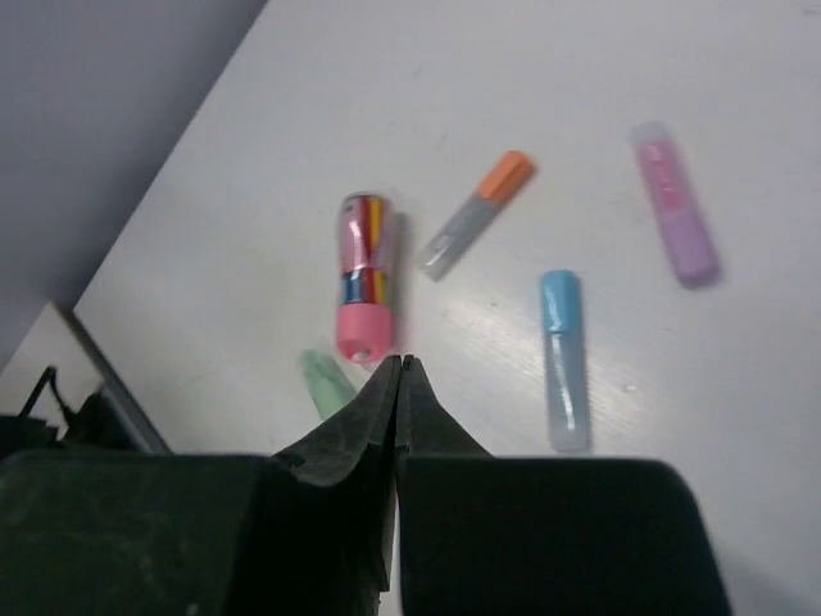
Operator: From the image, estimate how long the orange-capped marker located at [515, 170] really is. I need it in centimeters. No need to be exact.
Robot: Approx. 12 cm
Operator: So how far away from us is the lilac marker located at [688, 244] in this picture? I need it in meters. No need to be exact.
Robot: Approx. 0.30 m
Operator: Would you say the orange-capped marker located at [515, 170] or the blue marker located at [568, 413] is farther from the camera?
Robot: The orange-capped marker
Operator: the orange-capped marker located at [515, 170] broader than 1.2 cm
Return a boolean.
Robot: True
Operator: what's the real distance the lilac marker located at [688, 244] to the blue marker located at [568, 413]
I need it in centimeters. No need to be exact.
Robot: Approx. 13 cm
